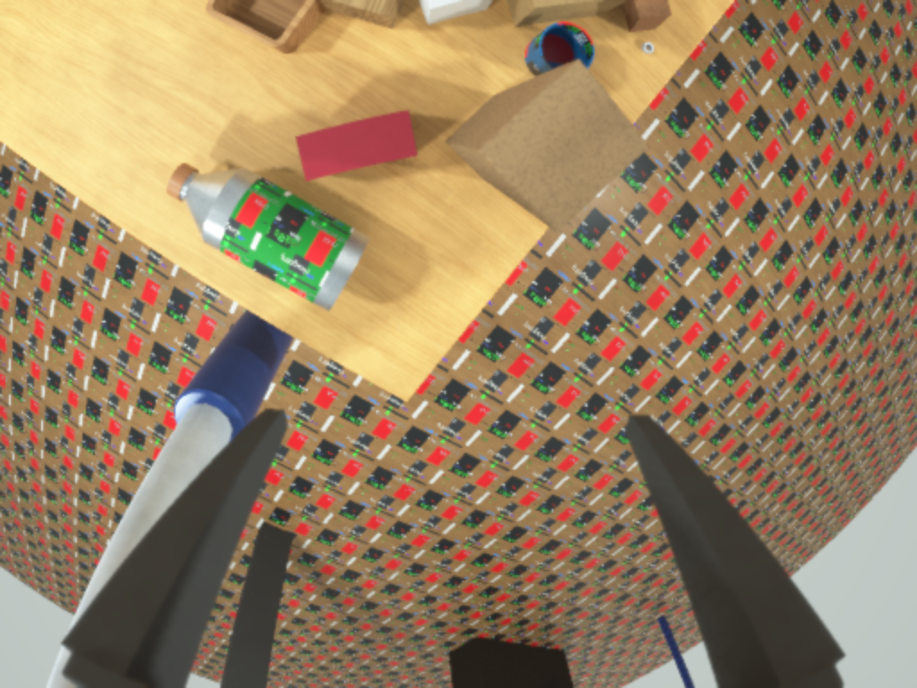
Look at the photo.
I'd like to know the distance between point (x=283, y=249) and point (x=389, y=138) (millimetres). 111
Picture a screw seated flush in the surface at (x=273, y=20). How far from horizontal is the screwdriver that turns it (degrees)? 90
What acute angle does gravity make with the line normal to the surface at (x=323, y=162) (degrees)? 0
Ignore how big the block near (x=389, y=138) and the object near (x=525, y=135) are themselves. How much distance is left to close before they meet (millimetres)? 24
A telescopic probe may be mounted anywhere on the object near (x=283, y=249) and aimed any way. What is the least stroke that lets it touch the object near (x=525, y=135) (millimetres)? 97
